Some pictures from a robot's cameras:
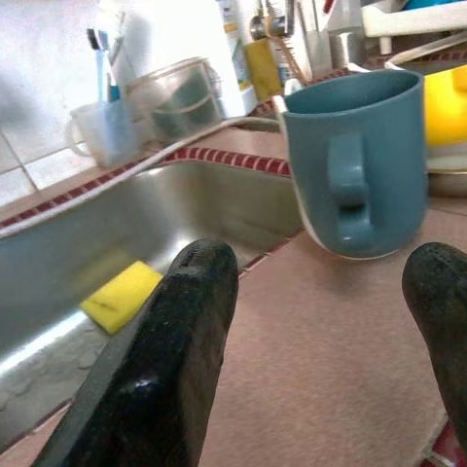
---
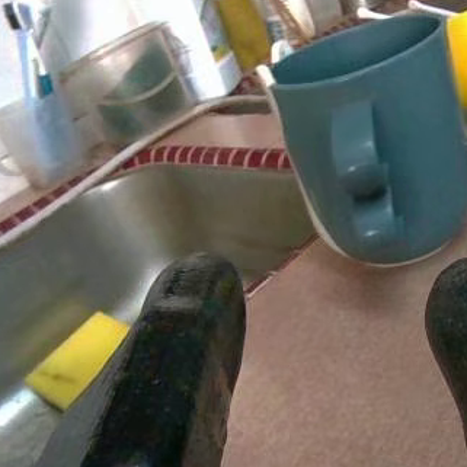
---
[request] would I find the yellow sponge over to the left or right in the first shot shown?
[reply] left
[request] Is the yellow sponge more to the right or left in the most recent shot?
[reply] left
